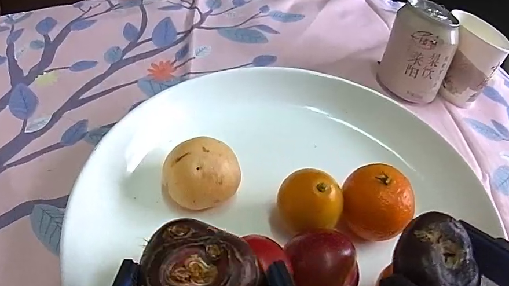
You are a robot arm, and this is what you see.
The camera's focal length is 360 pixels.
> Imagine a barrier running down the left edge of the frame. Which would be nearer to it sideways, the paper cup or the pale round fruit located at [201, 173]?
the pale round fruit
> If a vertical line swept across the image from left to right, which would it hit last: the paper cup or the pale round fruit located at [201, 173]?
the paper cup
